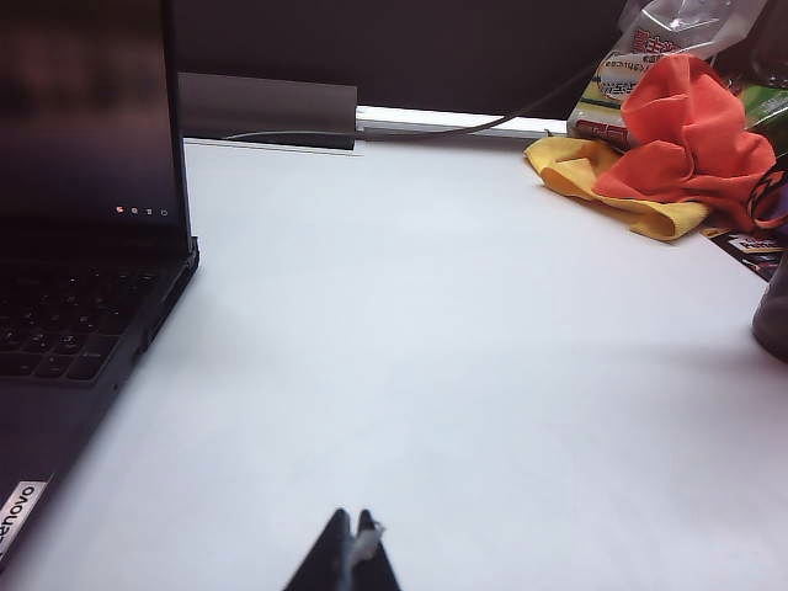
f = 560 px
Input: Determine whether the laptop at (100,257) is within 20cm of the end-effector fingertips. True or false?
Output: false
Input: Lateral offset, tool tip to the logo at (26,495)? Tell me briefly.
Output: 14.2cm to the left, roughly.
Input: What's the depth to the logo at (26,495)? Answer in a sentence.
Output: It's roughly 22.2cm from the lens.
